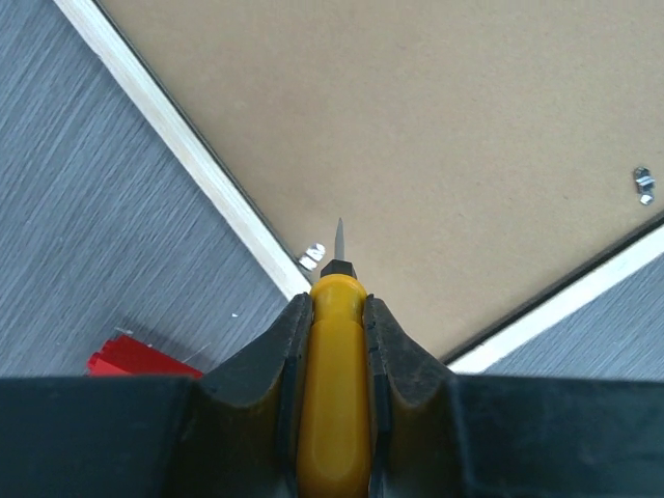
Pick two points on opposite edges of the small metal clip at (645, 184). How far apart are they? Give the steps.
Actual size ≈ 2.1 cm
Edge pixels: (641, 167), (650, 203)
Size in the image = √((650 − 641)² + (203 − 167)²) = 37 px
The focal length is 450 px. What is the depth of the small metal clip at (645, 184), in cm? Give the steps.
Distance = focal length × actual size / size in the image = 450 × 2.1 / 37 = 25.5 cm
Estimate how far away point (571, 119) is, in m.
0.244
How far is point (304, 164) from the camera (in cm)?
24.4
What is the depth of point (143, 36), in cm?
22.7
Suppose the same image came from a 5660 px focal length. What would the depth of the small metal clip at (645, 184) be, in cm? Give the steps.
Distance = focal length × actual size / size in the image = 5660 × 2.1 / 37 = 321.2 cm
